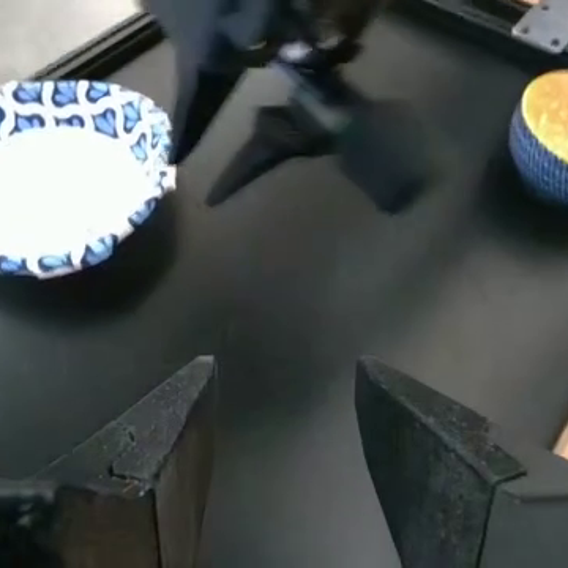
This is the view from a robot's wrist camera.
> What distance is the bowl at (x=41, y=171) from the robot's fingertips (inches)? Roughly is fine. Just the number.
14
